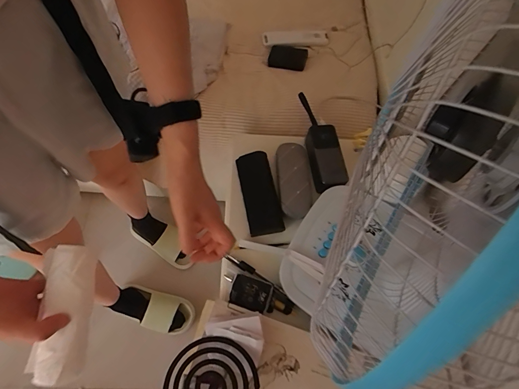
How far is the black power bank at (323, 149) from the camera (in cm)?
64.9
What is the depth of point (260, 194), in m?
0.61
